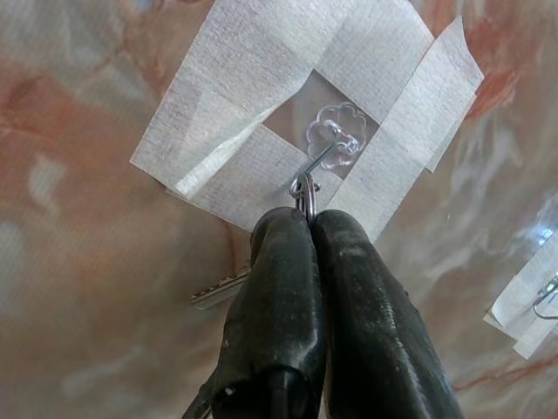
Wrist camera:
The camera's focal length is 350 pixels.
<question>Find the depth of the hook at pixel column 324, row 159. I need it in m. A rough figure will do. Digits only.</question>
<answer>0.12</answer>
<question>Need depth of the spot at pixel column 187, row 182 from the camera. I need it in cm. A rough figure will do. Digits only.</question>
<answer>11</answer>
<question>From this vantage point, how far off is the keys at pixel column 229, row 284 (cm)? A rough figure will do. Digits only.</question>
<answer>13</answer>
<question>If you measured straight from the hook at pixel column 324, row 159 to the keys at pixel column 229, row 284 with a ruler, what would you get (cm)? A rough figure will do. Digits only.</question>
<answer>6</answer>
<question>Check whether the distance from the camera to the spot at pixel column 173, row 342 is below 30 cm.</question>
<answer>Yes.</answer>
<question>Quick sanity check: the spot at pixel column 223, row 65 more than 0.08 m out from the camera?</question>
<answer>Yes.</answer>
